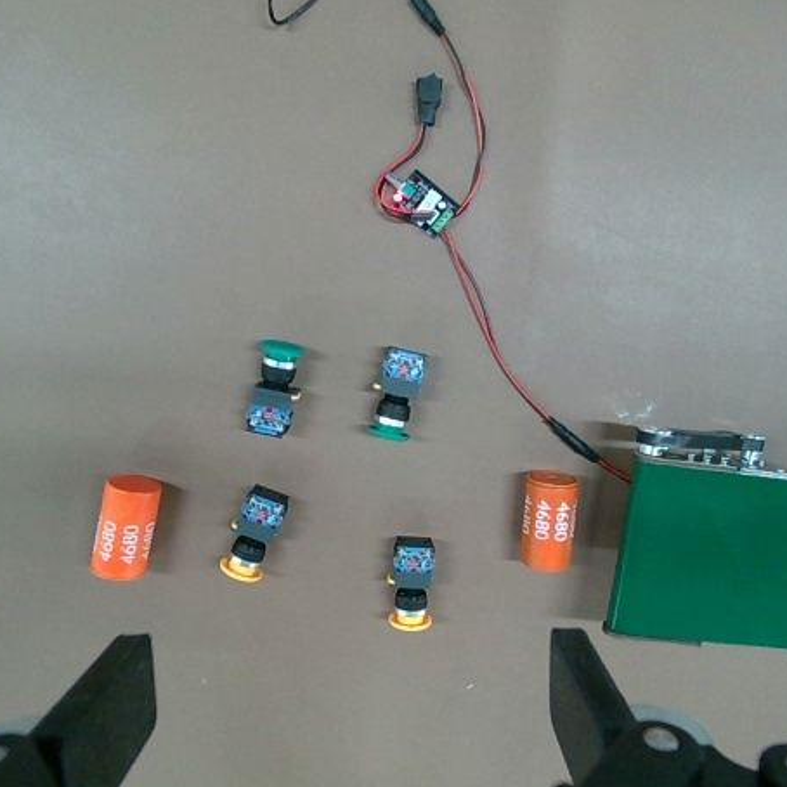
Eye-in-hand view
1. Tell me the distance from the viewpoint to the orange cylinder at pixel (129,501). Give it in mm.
About 564 mm.
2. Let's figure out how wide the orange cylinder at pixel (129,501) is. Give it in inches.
Maybe 1.8 in.
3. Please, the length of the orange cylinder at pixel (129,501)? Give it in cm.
It comes to about 8.9 cm.
